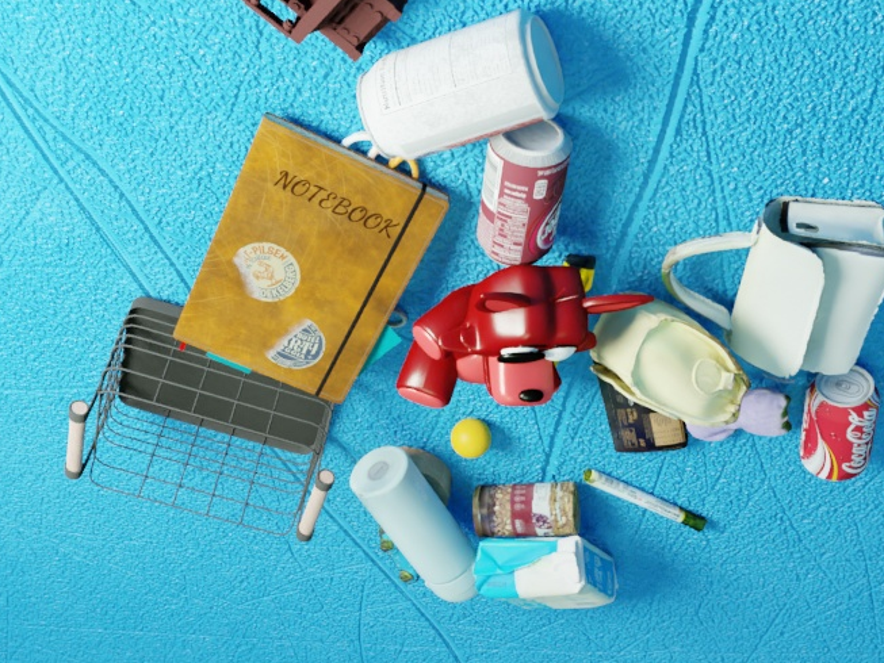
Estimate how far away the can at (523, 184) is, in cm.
97.6
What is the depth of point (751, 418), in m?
1.150
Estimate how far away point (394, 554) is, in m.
1.364
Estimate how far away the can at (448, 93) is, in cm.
90.2
